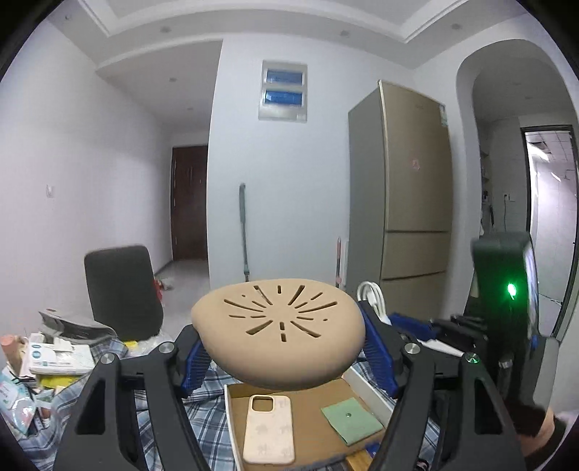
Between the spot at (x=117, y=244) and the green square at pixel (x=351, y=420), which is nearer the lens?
the green square at pixel (x=351, y=420)
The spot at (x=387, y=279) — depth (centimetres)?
around 107.9 cm
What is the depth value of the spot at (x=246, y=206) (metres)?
around 1.382 m
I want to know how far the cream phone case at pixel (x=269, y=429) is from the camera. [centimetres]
around 25.4 cm
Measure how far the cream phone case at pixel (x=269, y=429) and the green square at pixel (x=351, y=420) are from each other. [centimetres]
around 13.5 cm
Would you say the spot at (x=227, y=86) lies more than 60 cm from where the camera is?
yep
